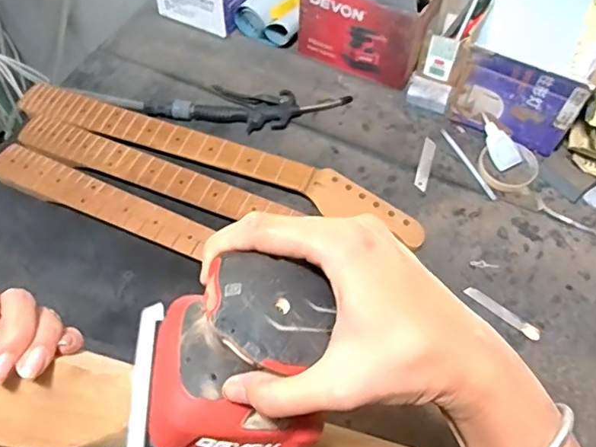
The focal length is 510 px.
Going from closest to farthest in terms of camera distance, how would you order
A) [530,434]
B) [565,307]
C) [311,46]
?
[530,434], [565,307], [311,46]

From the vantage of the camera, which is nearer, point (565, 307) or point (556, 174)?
point (565, 307)

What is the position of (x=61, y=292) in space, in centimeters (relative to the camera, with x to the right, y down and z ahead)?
(-30.7, 9.0, 66.7)

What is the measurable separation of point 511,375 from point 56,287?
0.602 m

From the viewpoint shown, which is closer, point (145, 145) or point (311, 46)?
point (145, 145)

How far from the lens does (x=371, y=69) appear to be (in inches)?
33.25

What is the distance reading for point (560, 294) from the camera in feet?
2.164

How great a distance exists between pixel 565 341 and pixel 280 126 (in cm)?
48.8

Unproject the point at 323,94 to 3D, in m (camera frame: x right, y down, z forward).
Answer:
(0.043, -0.213, 0.846)

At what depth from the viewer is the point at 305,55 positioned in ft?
2.883

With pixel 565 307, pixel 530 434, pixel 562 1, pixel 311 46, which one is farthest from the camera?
pixel 311 46

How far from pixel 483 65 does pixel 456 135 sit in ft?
0.428

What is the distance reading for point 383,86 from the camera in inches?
33.47

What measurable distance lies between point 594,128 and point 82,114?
29.30 inches

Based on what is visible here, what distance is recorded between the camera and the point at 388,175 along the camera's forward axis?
75.8cm

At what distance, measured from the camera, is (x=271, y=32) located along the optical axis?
88.5 cm

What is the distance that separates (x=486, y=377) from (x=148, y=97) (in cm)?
73.8

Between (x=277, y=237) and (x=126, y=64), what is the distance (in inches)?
29.02

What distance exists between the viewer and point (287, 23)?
0.871m

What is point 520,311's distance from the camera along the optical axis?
649mm

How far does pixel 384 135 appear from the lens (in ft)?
2.622

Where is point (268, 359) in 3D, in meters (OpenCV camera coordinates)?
(-0.014, 0.062, 0.234)
